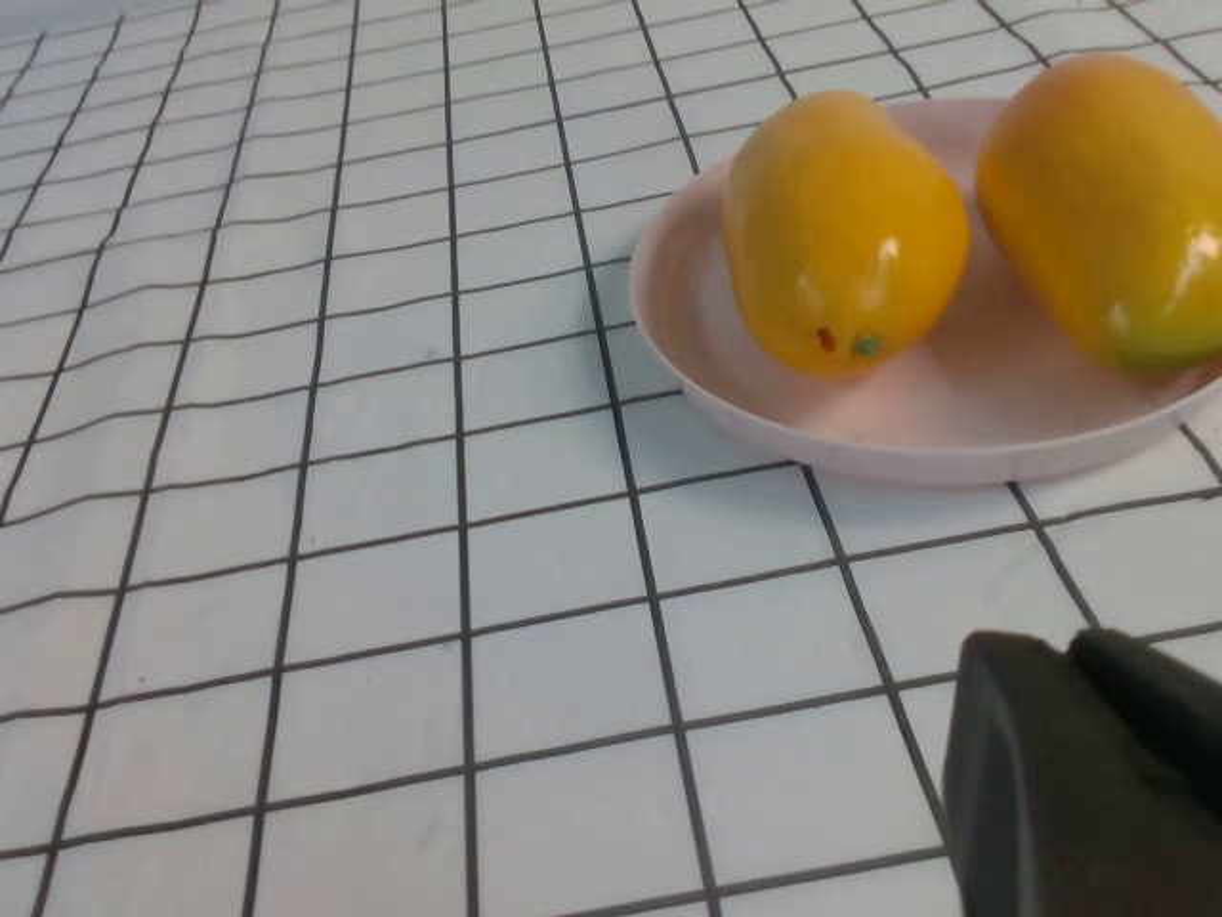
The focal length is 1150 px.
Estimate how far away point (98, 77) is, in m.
0.70
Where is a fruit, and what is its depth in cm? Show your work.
Position in the image: (842, 218)
Endpoints: (746, 325), (923, 148)
Size in pixels = sqrt((923 - 746)**2 + (325 - 148)**2) = 250 px
True size ~ 6.9 cm
Depth = focal length * true size / size in pixels = 1150 * 6.9 / 250 = 31.7 cm
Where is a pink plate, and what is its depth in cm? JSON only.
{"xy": [990, 402], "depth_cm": 32.8}
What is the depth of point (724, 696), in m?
0.28
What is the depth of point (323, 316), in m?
0.44
